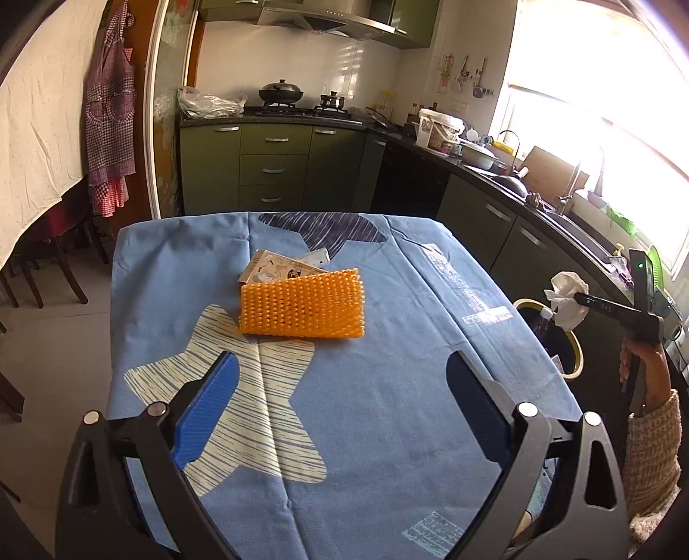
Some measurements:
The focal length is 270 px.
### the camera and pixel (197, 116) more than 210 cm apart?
No

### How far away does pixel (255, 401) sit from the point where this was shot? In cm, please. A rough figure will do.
~22 cm

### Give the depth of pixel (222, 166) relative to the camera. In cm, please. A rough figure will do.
~150 cm

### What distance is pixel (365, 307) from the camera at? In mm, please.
~347 mm

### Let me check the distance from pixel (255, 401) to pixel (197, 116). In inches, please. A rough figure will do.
~68 in

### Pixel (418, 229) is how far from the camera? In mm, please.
~523 mm

